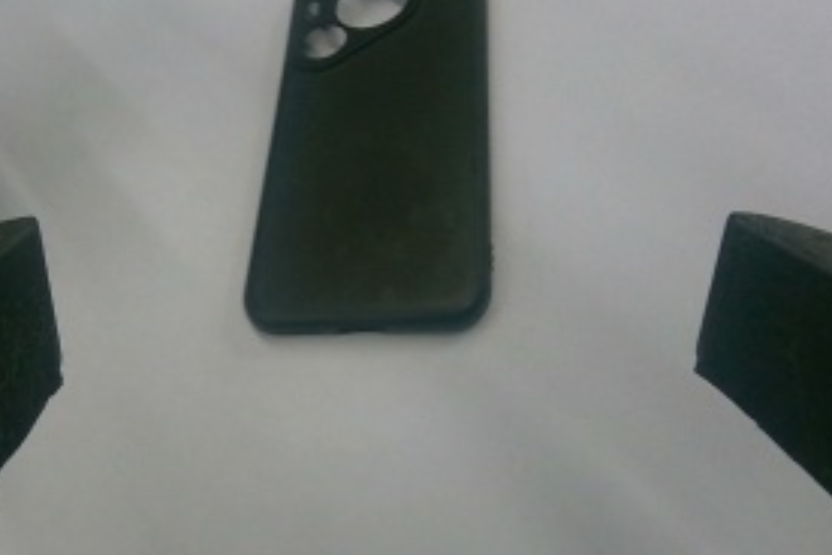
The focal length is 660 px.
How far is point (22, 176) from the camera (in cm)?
28.8
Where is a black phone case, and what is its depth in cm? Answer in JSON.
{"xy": [372, 224], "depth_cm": 20.7}
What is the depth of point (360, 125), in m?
0.227
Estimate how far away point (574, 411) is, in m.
0.171
